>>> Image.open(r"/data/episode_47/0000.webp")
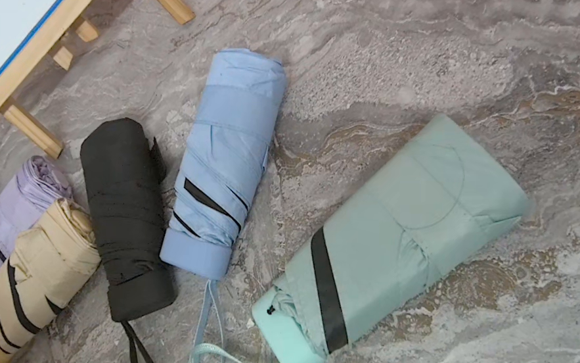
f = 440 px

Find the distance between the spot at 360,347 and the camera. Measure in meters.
0.277
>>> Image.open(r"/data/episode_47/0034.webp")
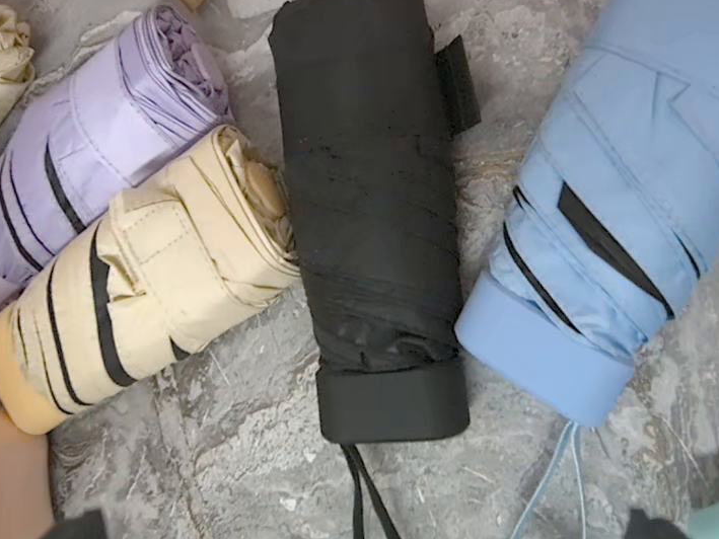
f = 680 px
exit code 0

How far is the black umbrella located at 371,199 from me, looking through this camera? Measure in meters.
0.233
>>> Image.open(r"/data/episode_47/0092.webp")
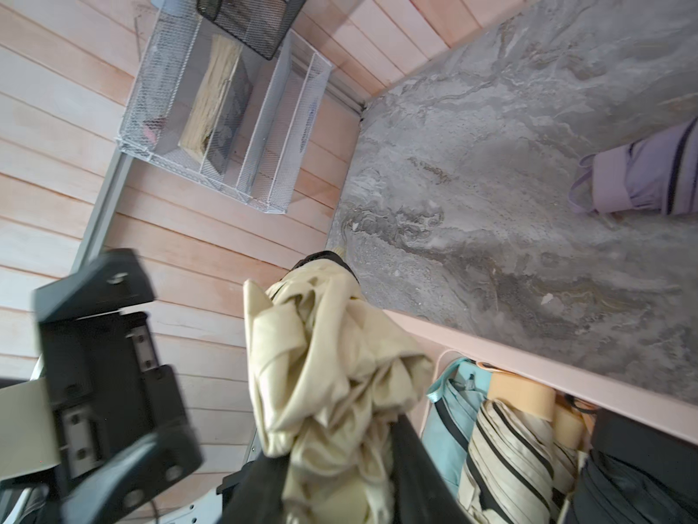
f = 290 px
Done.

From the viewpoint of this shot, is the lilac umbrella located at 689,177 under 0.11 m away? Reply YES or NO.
NO
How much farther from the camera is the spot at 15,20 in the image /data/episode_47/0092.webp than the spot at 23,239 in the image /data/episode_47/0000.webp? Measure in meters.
0.112
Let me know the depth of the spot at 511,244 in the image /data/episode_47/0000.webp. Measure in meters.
0.267
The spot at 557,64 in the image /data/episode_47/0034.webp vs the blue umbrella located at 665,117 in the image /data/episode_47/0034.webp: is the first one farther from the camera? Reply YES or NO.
YES
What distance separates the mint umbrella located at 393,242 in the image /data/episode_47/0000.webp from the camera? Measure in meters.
0.252
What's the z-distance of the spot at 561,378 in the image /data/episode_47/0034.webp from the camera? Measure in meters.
0.214
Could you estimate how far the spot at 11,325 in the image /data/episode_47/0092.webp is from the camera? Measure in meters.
0.492
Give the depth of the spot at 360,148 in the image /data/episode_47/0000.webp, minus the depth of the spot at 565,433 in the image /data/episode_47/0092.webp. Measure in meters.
0.090
